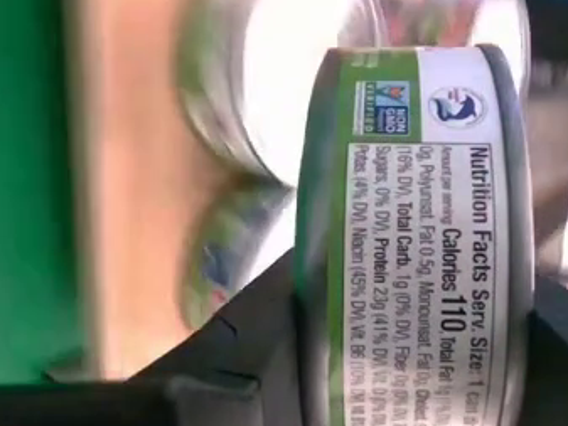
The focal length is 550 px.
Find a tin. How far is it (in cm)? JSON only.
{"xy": [413, 251], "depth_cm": 7.7}
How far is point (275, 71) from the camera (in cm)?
18.5
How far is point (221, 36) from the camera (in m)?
0.176
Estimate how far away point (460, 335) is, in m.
0.076
